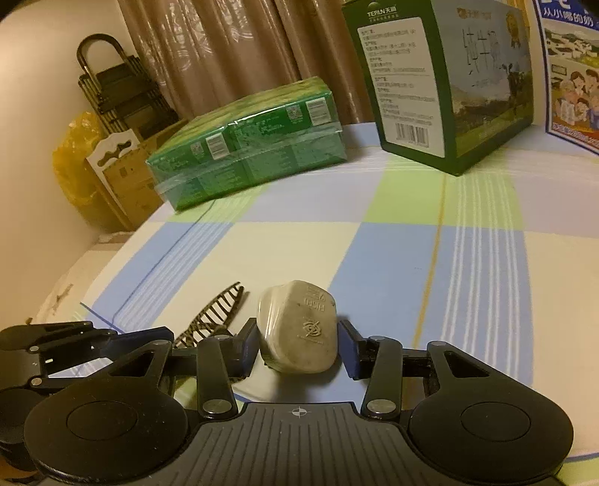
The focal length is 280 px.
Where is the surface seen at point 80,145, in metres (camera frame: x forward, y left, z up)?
(0.972, 1.064, 0.554)

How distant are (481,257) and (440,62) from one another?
17.5 centimetres

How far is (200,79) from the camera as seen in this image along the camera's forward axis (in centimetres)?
127.9

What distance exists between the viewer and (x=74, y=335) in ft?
0.47

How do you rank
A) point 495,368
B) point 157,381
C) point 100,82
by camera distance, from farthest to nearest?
point 100,82
point 495,368
point 157,381

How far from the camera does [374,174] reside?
300mm

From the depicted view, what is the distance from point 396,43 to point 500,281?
237 millimetres

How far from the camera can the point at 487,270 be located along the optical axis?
164 millimetres

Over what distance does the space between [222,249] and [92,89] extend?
1666 millimetres

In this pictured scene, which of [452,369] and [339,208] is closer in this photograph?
[452,369]

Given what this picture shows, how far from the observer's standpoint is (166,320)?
23.0 cm

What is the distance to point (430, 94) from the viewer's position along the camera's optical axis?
21.4 cm

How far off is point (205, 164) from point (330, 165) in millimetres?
163

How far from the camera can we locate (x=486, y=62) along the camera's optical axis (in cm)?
19.4

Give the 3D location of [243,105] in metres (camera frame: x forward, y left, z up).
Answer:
(0.387, 0.087, 0.241)

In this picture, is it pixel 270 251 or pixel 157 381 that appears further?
pixel 270 251

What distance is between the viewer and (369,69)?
261 millimetres

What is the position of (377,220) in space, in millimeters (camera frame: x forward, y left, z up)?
(241, -70, 34)

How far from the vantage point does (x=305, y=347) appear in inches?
4.86

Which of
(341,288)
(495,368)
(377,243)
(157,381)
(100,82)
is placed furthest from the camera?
(100,82)

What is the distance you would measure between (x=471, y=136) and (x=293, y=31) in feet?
3.57

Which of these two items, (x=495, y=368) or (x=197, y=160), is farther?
(x=197, y=160)

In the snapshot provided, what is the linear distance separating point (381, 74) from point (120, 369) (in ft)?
1.09
